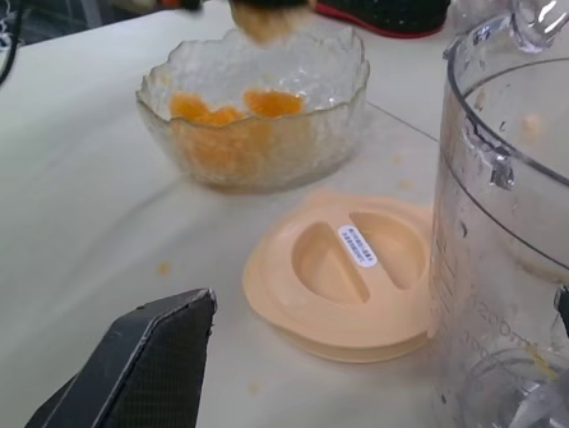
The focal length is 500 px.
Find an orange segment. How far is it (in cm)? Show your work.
Pixel: (267, 102)
Endpoints: (245, 103), (302, 103)
Apparent size = 302 - 245 = 57 px
Actual size: about 4.9 cm
Depth = focal length * actual size / apparent size = 500 * 4.9 / 57 = 43.0 cm
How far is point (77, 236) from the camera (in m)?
0.347
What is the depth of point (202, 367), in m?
0.091
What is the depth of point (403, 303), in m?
0.271
